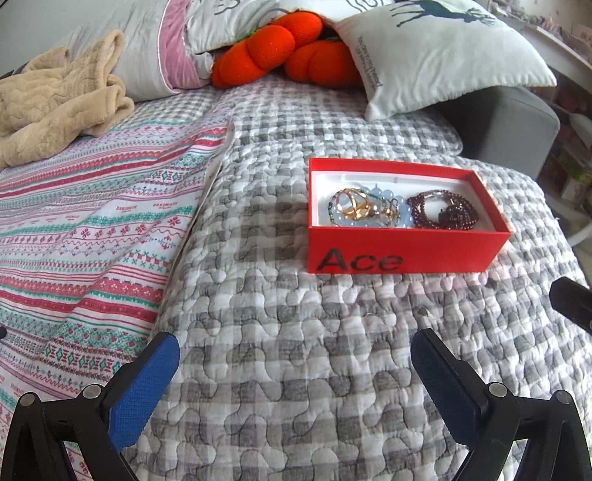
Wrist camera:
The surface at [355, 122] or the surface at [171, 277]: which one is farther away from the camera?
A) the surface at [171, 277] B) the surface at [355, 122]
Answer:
B
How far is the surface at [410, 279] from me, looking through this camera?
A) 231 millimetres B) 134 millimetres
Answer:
A
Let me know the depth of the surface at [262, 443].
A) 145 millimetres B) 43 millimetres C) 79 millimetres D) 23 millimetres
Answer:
A
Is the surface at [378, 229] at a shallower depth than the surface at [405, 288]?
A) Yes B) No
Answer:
A
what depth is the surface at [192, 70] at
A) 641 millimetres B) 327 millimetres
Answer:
A
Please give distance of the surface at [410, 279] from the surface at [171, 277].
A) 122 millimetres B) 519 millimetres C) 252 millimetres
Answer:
C
